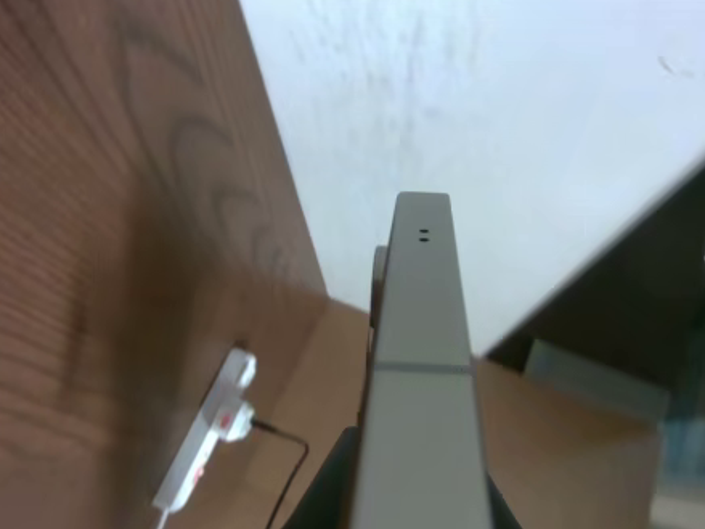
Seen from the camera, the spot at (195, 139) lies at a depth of 423 mm.
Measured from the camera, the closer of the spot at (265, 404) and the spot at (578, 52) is the spot at (578, 52).
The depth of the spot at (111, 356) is 436 mm.
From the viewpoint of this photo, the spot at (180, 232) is 463 mm away.
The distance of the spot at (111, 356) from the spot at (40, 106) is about 221 mm.
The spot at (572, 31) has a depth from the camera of 295 mm.
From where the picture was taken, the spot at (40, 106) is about 281 mm away.
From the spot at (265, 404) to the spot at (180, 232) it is 615 mm.
